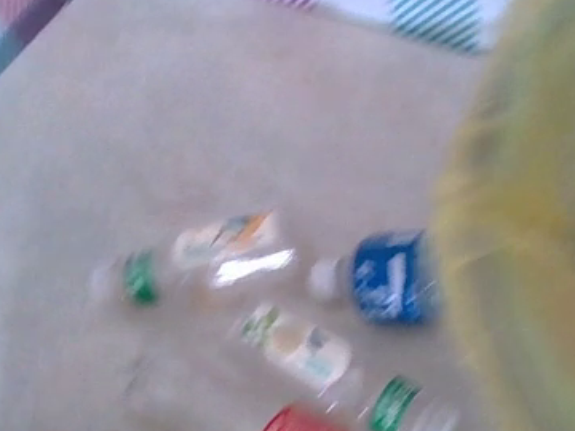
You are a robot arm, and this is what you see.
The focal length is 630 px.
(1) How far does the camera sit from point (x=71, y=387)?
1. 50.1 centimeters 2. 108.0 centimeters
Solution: 1. 50.1 centimeters
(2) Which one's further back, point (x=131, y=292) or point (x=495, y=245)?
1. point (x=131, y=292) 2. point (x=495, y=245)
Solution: 1. point (x=131, y=292)
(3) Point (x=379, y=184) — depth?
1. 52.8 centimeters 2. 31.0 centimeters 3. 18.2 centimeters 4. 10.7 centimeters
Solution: 1. 52.8 centimeters
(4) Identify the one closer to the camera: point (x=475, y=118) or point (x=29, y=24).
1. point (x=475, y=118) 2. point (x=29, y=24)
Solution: 1. point (x=475, y=118)
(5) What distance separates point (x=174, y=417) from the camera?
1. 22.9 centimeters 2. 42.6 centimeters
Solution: 2. 42.6 centimeters
